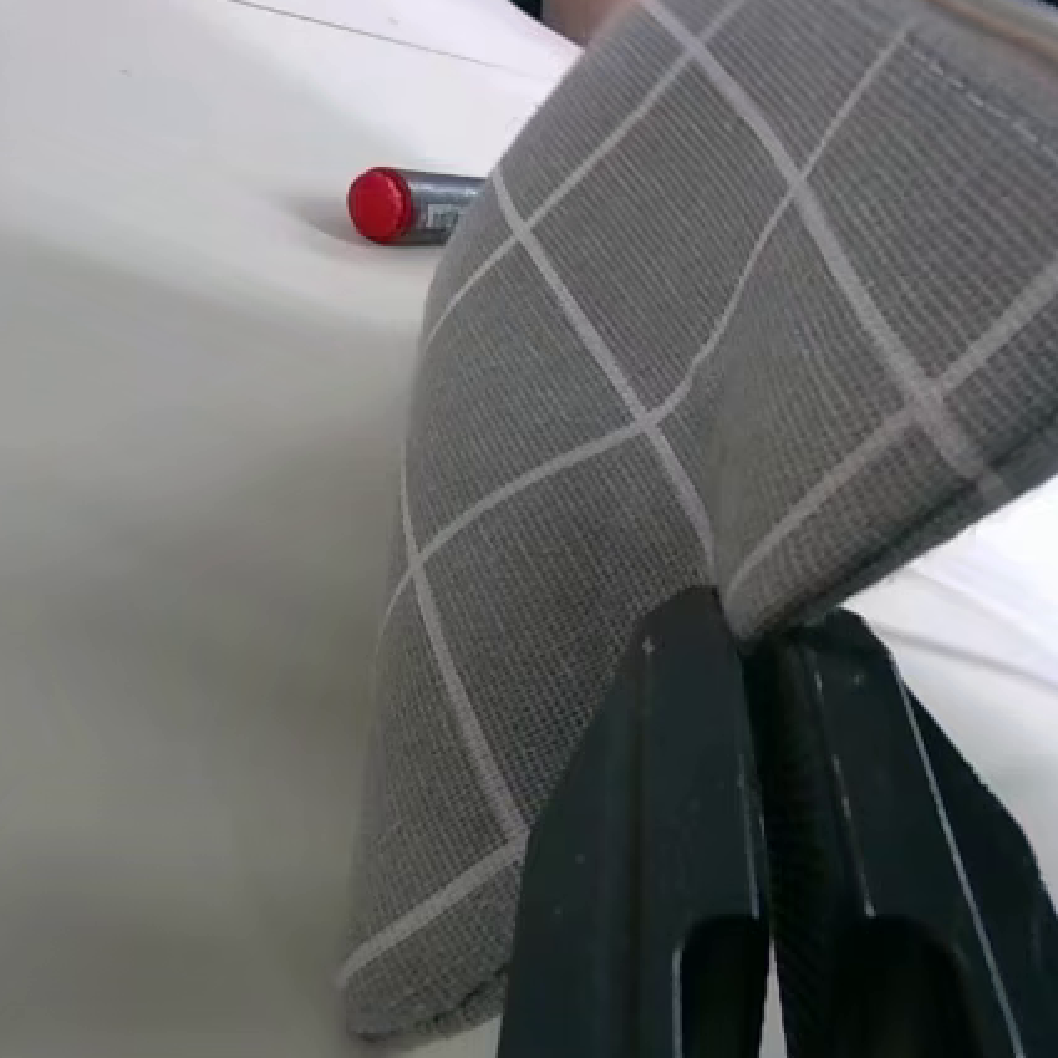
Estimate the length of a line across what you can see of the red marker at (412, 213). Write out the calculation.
Real span ≈ 1.9 cm
Edges: (409, 245), (417, 171)
Span in pixels = √((417 − 409)² + (245 − 171)²) = 74 px
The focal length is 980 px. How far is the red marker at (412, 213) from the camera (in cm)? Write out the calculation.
Depth = focal length × real span ÷ span in pixels = 980 × 1.9 ÷ 74 = 25.2 cm
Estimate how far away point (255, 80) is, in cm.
25.8
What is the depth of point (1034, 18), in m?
0.08
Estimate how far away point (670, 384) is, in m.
0.12
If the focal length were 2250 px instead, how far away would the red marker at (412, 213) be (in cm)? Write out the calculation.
Depth = focal length × real span ÷ span in pixels = 2250 × 1.9 ÷ 74 = 57.8 cm
